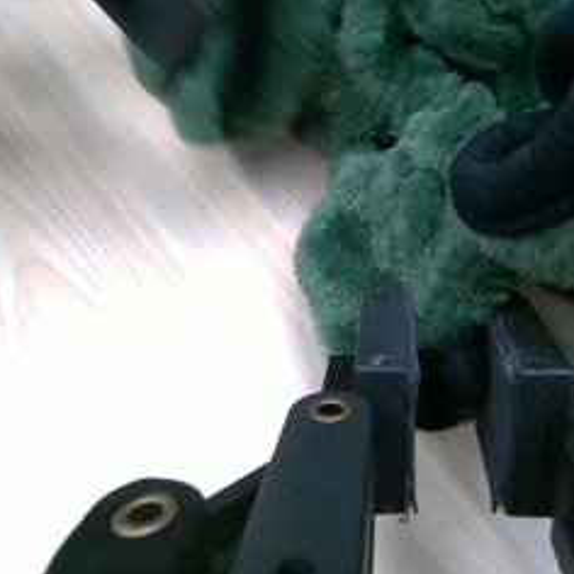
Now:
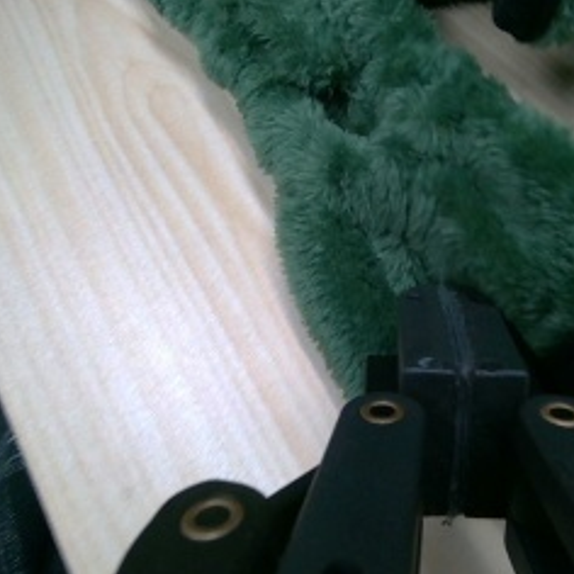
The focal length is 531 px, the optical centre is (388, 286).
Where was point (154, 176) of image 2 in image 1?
[86, 483]
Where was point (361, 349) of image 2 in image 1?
on the gripper
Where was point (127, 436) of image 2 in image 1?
out of view
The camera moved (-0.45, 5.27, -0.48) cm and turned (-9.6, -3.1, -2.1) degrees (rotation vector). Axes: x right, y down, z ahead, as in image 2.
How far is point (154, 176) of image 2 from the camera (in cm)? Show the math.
Same point in image 1: (86, 483)
Lens distortion: small
Corrected for the turn = (86, 483) rotated by (9.6, 3.1, 2.1) degrees = (130, 373)
Parallax in y = 373 - 176 = 197 px
Pixels from centre = 373 - 286 = 87 px
Depth = (focal length * move down - pixels from centre * move ahead) / parallax = (531 * 5.27 - 87 * (-0.48)) / 197 = (2798.37 - (-41.76)) / 197 = 2840.13 / 197 = 14.4 cm
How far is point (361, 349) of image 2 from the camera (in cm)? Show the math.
Same point in image 1: it moves with the camera, so can't triangulate
Depth ≈ 9.2 cm
